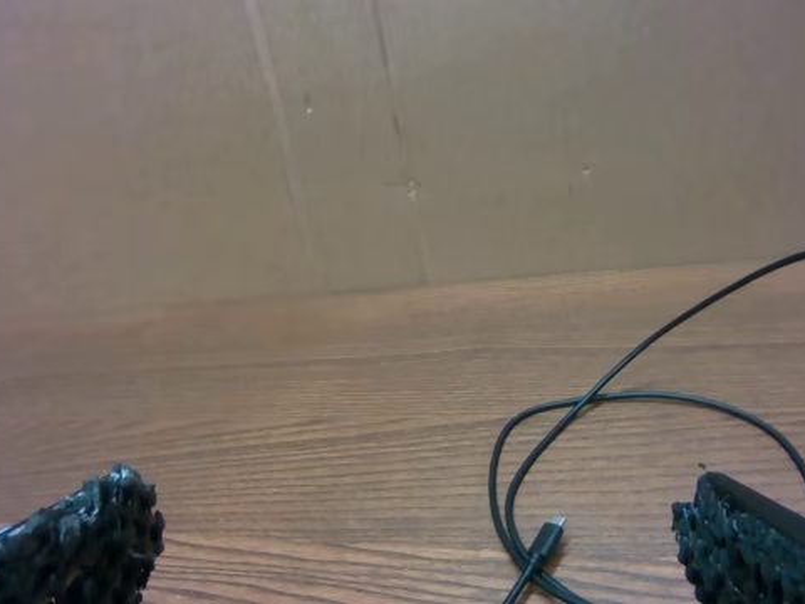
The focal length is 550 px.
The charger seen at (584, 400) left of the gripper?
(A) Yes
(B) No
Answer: (B)
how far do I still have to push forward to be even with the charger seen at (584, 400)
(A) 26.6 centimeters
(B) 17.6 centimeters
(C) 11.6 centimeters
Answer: (A)
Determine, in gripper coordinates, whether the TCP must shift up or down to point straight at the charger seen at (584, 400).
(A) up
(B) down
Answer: (B)
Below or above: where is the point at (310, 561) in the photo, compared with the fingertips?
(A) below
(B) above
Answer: (A)
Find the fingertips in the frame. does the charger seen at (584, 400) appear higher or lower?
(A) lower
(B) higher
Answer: (B)
